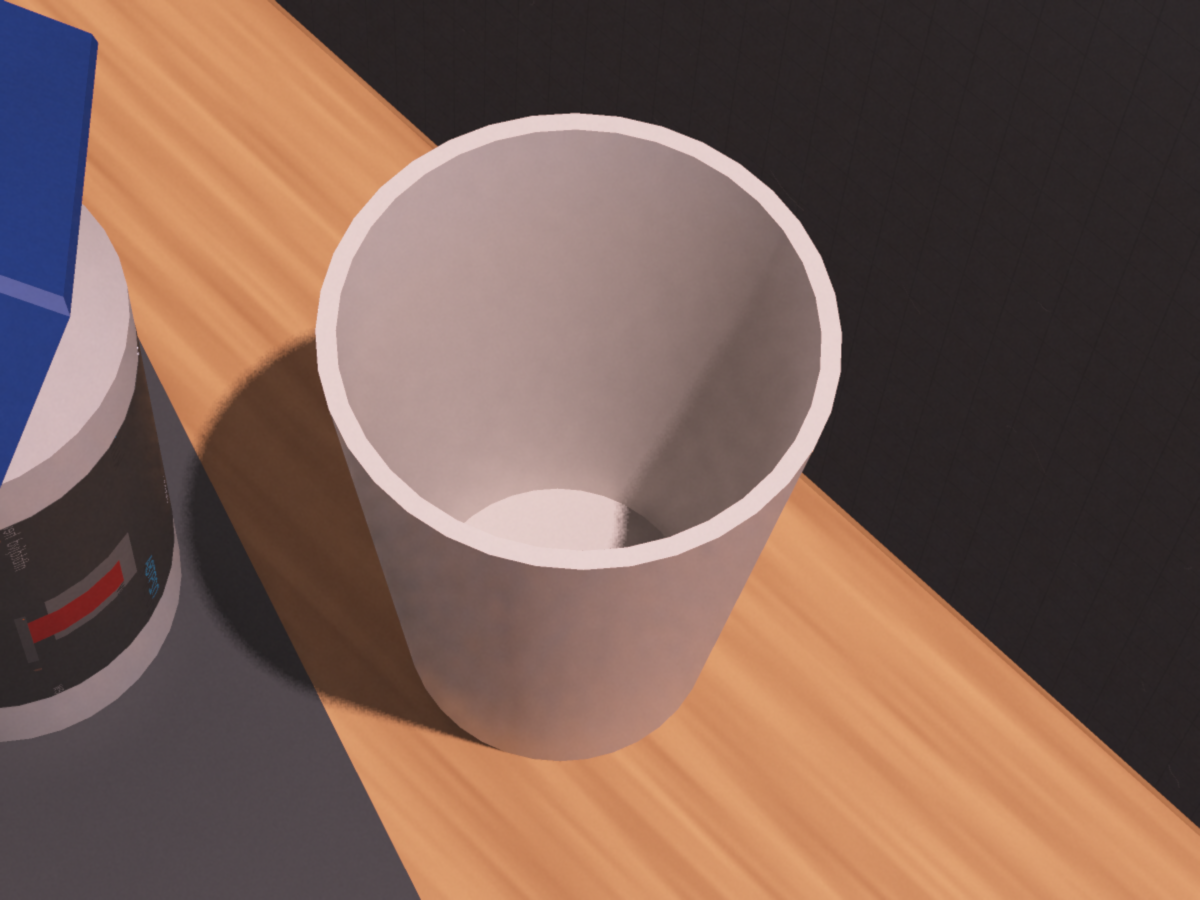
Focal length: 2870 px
- estimated 3D distance, the cup located at column 573, row 414 to the spot at pixel column 871, row 406: 0.378m
- the cup located at column 573, row 414 camera range: 0.507m
- measured depth of the spot at pixel column 414, row 621: 0.469m
- Distance (the spot at pixel column 329, row 420, the spot at pixel column 638, row 165): 0.110m
- estimated depth of the spot at pixel column 670, row 124: 0.856m
- closer: the spot at pixel column 833, row 368 or the spot at pixel column 871, row 406: the spot at pixel column 833, row 368
- depth of the spot at pixel column 638, row 165: 0.449m
- Euclidean the spot at pixel column 517, row 278–the spot at pixel column 670, row 124: 0.391m
